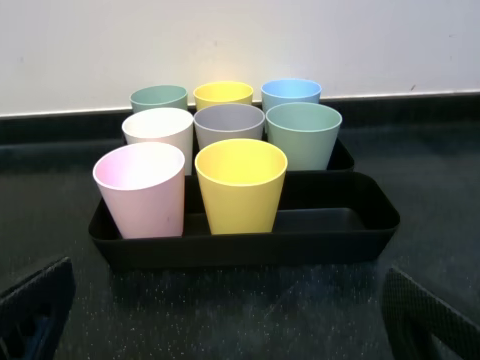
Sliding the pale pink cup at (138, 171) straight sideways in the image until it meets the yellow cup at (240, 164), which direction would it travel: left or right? Right
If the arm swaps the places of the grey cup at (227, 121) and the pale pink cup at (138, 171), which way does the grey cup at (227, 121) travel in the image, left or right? Left
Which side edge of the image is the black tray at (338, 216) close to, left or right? Right
